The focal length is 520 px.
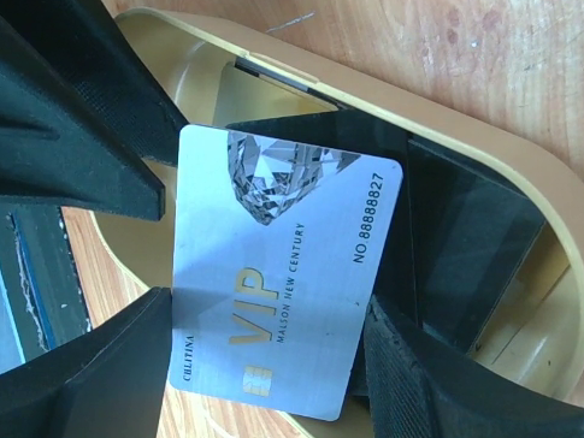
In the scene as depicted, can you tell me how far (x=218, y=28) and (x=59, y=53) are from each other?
5.1 centimetres

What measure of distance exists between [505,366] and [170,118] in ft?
0.420

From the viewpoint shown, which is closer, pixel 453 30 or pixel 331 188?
pixel 331 188

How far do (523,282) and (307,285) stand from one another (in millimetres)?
62

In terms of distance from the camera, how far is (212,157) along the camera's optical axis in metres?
0.126

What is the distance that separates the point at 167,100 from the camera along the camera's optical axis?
6.61 inches

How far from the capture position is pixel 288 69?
0.138 m

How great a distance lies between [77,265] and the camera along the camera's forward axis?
1.082 feet

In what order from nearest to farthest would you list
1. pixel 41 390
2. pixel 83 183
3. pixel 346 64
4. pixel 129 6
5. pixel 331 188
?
1. pixel 41 390
2. pixel 331 188
3. pixel 83 183
4. pixel 346 64
5. pixel 129 6

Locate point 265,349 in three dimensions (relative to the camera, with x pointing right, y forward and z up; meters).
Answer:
(-0.007, 0.146, -0.037)

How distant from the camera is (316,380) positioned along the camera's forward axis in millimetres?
149

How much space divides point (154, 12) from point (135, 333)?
0.106 m

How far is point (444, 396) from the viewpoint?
72 mm

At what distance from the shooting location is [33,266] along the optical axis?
369mm

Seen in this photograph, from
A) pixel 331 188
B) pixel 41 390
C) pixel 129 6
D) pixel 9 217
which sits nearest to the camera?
pixel 41 390

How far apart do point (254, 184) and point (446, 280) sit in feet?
0.190

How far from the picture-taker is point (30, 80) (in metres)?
0.132

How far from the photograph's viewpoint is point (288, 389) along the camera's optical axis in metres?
0.151

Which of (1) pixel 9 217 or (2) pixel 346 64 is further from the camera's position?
(1) pixel 9 217

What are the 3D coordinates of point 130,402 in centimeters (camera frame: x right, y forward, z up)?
(-3.3, 10.4, -3.7)

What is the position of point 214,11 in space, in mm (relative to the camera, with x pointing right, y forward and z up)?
(-31, 211, 84)

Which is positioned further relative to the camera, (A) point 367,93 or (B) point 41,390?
(A) point 367,93

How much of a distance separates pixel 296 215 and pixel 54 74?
0.247 feet
